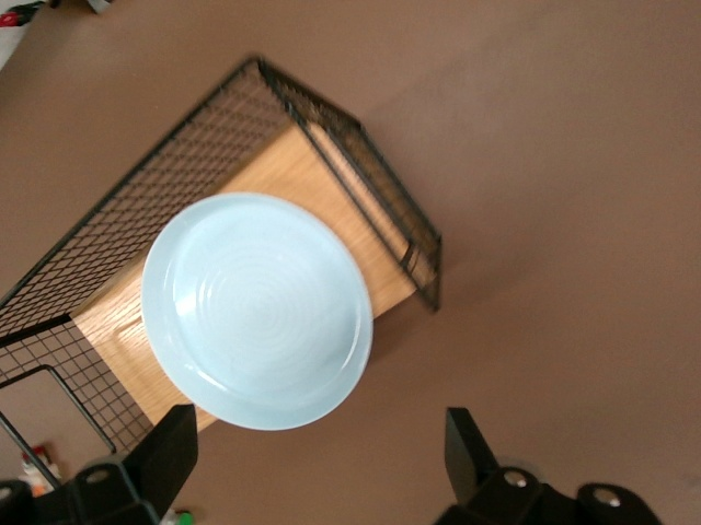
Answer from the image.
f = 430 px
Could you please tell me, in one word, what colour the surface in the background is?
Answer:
Brown
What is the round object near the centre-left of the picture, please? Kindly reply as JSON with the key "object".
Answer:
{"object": "plate"}
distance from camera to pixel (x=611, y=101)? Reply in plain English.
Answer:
The photo places pixel (x=611, y=101) at a depth of 39.3 cm.
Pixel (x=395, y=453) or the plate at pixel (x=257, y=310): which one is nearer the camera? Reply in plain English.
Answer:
Comparing how far pixel (x=395, y=453) and the plate at pixel (x=257, y=310) are from the camera, the nearer is the plate at pixel (x=257, y=310).
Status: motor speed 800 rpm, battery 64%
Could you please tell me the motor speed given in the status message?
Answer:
800 rpm
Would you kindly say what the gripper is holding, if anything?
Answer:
Nothing; it is open.
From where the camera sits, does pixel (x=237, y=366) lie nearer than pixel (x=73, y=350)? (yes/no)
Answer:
Yes
